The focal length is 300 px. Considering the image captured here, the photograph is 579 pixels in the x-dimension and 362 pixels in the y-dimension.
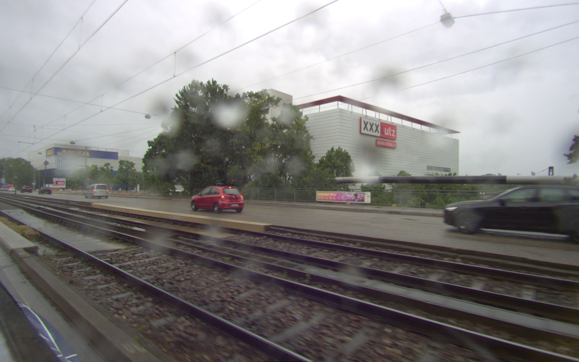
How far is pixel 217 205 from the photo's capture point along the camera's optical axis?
16.2 m

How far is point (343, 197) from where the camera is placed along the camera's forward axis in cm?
2404

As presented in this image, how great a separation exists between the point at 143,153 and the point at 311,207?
31.1 metres

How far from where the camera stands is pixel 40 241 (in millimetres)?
8321

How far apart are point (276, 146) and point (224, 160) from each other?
27.7 feet

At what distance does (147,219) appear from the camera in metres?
13.9

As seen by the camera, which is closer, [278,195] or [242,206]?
[242,206]

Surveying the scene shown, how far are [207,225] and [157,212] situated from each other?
5549mm

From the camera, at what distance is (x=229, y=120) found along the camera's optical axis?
43251mm

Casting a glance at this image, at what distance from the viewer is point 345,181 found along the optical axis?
1713 inches

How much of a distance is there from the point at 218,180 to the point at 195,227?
25177 millimetres

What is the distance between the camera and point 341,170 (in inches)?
1871

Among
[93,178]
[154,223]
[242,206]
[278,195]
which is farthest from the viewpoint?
[93,178]

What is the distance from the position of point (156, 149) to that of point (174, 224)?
33409mm

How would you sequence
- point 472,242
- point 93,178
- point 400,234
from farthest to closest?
point 93,178
point 400,234
point 472,242

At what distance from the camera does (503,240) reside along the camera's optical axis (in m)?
8.87

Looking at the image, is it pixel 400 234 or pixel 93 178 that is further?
pixel 93 178

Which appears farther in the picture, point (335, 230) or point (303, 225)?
point (303, 225)

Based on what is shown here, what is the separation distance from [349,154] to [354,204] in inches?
1097

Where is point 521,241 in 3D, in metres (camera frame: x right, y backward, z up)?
(6.82, -8.66, -1.73)

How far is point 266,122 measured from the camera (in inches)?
1651

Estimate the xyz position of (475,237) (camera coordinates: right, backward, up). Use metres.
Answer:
(5.88, -9.30, -1.73)

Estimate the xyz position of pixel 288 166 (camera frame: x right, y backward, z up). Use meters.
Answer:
(0.43, -34.67, 1.50)
